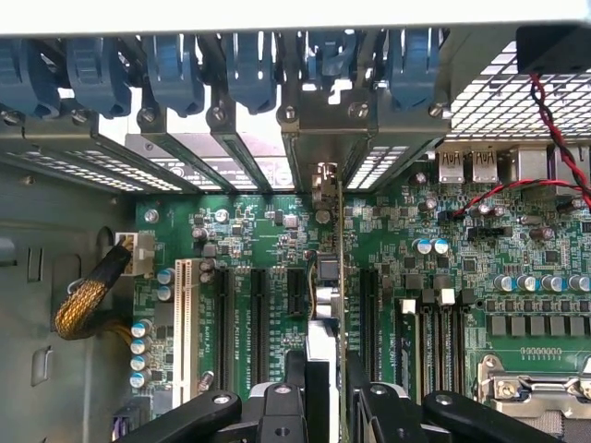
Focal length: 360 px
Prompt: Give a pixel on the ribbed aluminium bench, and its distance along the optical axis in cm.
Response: This photo doesn't show any ribbed aluminium bench.

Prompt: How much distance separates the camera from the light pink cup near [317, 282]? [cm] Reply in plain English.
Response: I can't spot any light pink cup.

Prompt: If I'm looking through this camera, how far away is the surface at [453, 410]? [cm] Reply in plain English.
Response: About 8.7 centimeters.

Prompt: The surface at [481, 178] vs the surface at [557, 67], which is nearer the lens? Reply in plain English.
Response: I'd say the surface at [557, 67].

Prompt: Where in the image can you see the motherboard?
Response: [249, 231]

